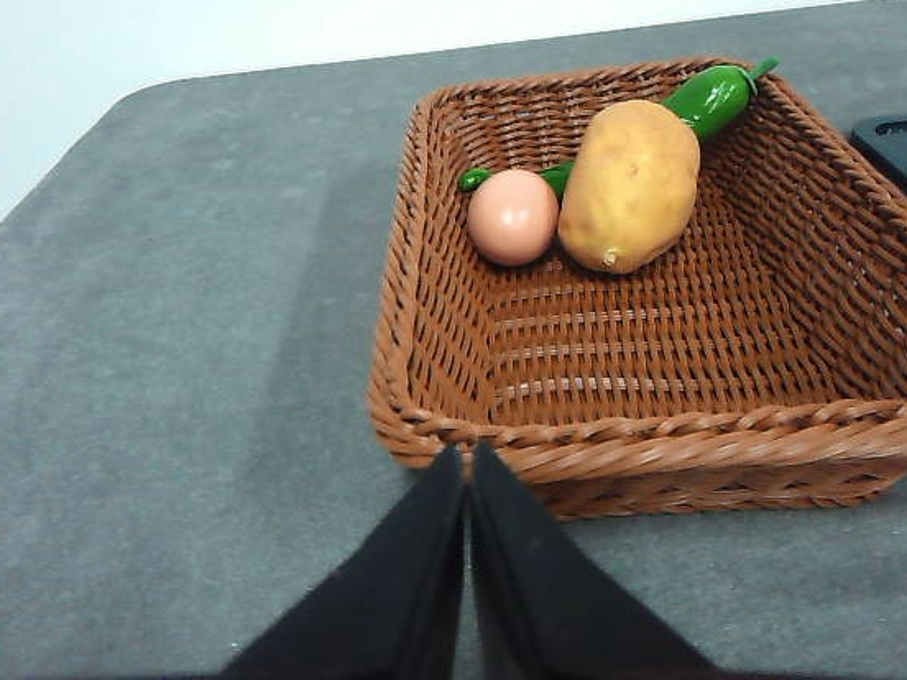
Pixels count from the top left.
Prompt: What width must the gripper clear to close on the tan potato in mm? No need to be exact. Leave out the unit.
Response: 53

